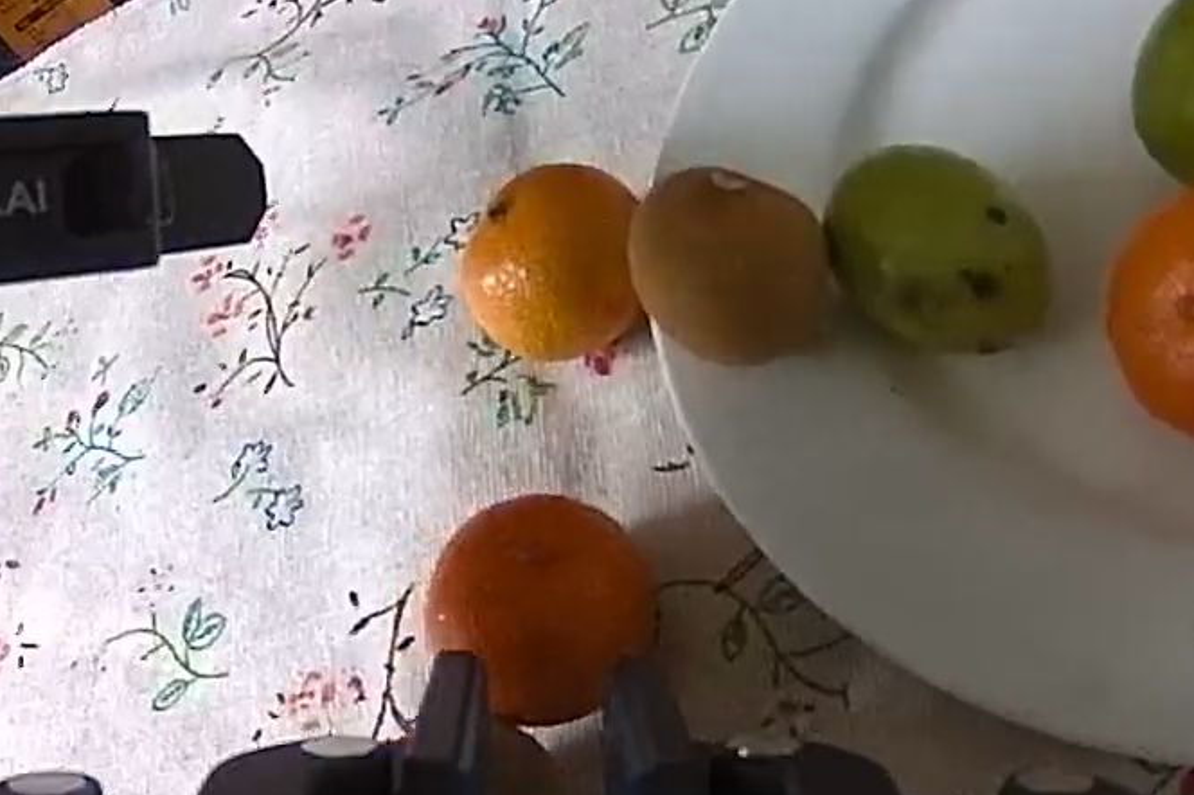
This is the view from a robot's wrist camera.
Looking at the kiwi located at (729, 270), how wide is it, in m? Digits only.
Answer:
0.028
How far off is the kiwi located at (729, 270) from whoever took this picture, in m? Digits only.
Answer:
0.183
